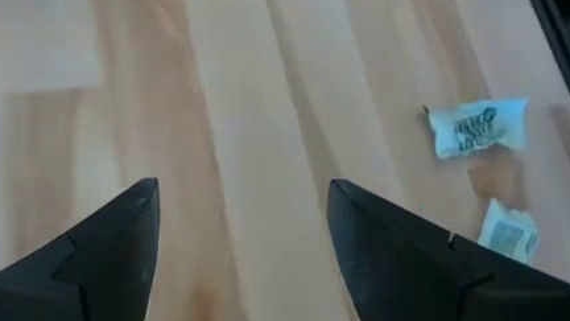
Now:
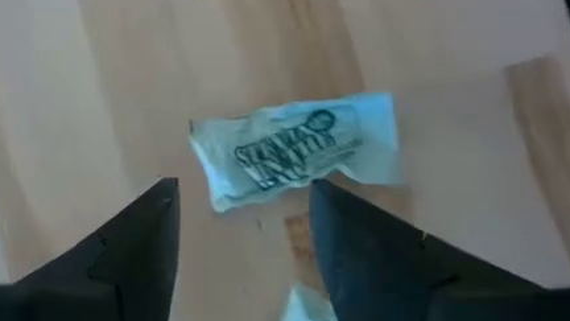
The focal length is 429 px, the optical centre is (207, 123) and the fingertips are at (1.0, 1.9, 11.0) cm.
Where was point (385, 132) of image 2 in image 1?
[519, 124]
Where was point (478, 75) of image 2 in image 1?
[540, 106]
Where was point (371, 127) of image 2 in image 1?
[510, 121]
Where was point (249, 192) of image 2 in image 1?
[457, 149]
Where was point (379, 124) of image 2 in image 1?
[516, 120]
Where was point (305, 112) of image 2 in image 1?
[483, 108]
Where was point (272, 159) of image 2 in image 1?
[466, 132]
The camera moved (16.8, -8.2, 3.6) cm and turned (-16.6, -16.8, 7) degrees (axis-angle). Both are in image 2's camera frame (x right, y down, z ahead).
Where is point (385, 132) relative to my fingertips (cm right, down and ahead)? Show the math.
In image 1: (519, 124)
Lens distortion: small
Corrected for the turn = (519, 124) rotated by (16.6, 16.8, -7) degrees = (796, -93)
Parallax in x = 796 - 385 = 411 px
Pixels from centre = 796 - 207 = 589 px
Depth = (focal length * move right - pixels from centre * move ahead) / parallax = (429 * 16.8 - 589 * 3.6) / 411 = (7207.2 - 2120.4) / 411 = 5086.8 / 411 = 12.4 cm
Right of the camera = (x - centre x) * depth / focal length = (385 - 207) * 12.4 / 429 = 5.1 cm
Down from the camera = (y - centre y) * depth / focal length = (132 - 123) * 12.4 / 429 = 0.3 cm
From the fingertips = (right, down, depth) - fingertips = (5.1, 0.3, 12.4) - (1.0, 1.9, 11.0) = (4.1, -1.6, 1.4) cm
Between the fingers? no
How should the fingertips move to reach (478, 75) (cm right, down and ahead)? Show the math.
In image 1: (540, 106)
Lens distortion: small
Corrected for the turn = (540, 106) rotated by (16.6, 16.8, -7) degrees = (844, -130)
Parallax in x = 844 - 478 = 366 px
Pixels from centre = 844 - 207 = 637 px
Depth = (focal length * move right - pixels from centre * move ahead) / parallax = (429 * 16.8 - 637 * 3.6) / 366 = (7207.2 - 2293.2) / 366 = 4914 / 366 = 13.4 cm
Right of the camera = (x - centre x) * depth / focal length = (478 - 207) * 13.4 / 429 = 8.5 cm
Down from the camera = (y - centre y) * depth / focal length = (75 - 123) * 13.4 / 429 = -1.5 cm
From the fingertips = (right, down, depth) - fingertips = (8.5, -1.5, 13.4) - (1.0, 1.9, 11.0) = (7.5, -3.4, 2.4) cm
Between the fingers? no
